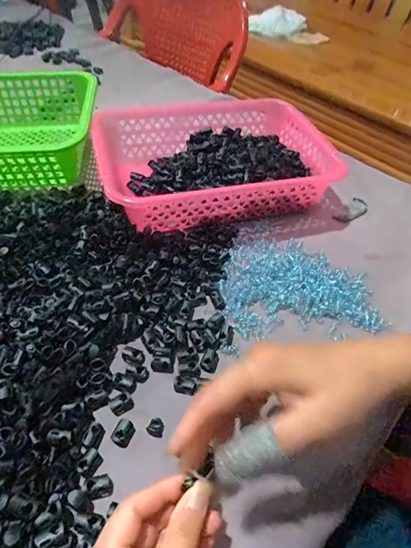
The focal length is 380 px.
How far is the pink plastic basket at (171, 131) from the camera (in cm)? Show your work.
Edge pixels: (98, 174), (338, 153)
Physical size ≈ 33.6 cm
Size in the image = √((338 − 98)² + (174 − 153)²) = 241 px
Depth = focal length × physical size / size in the image = 380 × 33.6 / 241 = 53.0 cm
